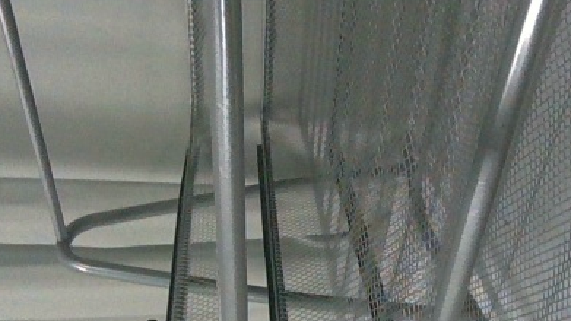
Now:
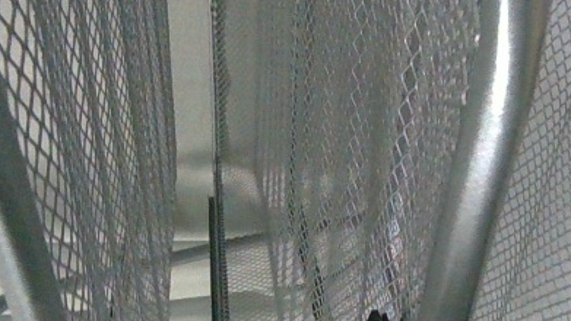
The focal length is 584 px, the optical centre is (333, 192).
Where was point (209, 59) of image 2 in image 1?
[265, 18]
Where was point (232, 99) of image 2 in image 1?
[284, 57]
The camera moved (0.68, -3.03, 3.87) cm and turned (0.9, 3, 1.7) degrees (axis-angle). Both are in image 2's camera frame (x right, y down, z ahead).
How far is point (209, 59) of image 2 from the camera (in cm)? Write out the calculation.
Same point in image 1: (265, 18)
Lens distortion: small
Corrected for the turn = (265, 18) rotated by (-0.9, -3, -1.7) degrees = (229, 29)
Parallax in y = 29 - 59 = -30 px
Pixels from centre = 29 - 192 = -163 px
Depth = (focal length * move down - pixels from centre * move ahead) / parallax = (584 * (-3.03) - (-163) * 3.87) / (-30) = (-1769.52 - (-630.81)) / (-30) = -1138.71 / (-30) = 38.0 cm
